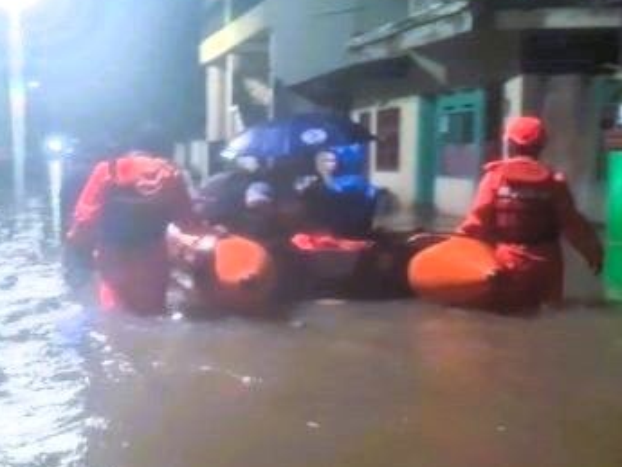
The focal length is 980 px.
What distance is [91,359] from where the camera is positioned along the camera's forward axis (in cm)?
565

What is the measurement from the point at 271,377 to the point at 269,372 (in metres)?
0.12

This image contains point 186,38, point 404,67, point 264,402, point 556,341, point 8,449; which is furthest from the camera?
point 186,38

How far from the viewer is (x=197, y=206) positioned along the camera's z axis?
752cm

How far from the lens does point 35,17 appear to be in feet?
68.4

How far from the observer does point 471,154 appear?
15467 mm

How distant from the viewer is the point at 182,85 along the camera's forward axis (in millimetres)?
32782

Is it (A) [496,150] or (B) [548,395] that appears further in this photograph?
(A) [496,150]

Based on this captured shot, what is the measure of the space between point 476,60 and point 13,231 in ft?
24.1

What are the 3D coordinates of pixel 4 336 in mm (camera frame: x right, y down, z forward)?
(-2037, 686, 6345)

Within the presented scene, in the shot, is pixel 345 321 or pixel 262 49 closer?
pixel 345 321

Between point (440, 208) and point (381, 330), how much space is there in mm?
9911

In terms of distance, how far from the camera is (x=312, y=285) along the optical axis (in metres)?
7.79

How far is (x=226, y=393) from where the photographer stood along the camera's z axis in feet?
16.2

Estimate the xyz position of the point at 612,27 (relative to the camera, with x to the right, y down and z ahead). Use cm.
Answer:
(392, -271, 1355)

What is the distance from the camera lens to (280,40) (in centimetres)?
2025

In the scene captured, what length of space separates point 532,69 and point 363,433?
1035 cm

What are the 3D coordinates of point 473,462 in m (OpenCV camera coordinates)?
(0.63, 0.90, 3.95)

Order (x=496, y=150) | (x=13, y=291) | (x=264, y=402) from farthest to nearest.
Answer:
(x=496, y=150) > (x=13, y=291) > (x=264, y=402)

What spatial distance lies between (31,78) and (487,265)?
1074 inches

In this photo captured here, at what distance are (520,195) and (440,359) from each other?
167 centimetres

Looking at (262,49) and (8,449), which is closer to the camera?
(8,449)

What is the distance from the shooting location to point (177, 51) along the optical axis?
108 feet
